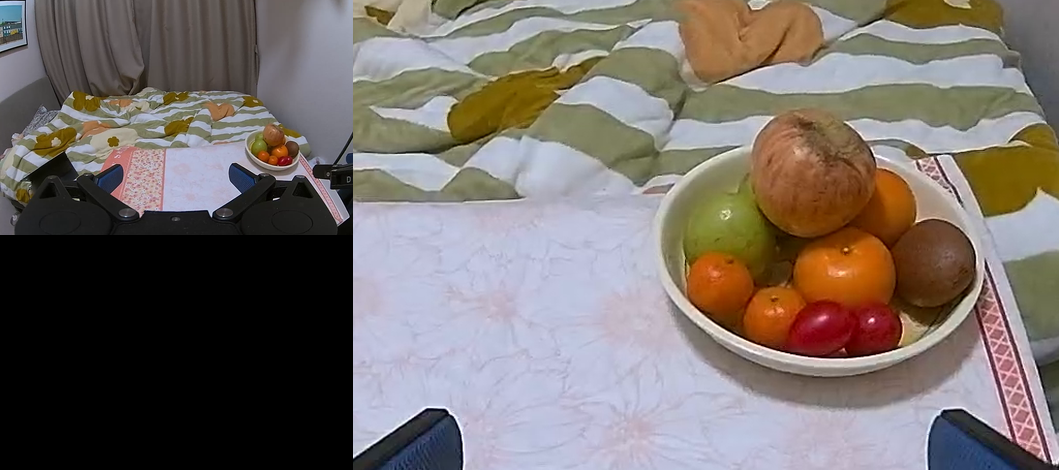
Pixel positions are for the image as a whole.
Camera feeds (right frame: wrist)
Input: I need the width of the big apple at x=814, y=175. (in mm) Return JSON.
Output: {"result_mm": 70}
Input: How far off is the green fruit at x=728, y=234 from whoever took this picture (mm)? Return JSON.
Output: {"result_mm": 442}
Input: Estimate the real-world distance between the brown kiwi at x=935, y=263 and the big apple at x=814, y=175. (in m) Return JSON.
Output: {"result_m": 0.089}
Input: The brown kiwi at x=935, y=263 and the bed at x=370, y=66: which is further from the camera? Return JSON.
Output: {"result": "bed"}
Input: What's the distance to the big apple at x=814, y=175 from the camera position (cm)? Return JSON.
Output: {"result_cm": 40.1}
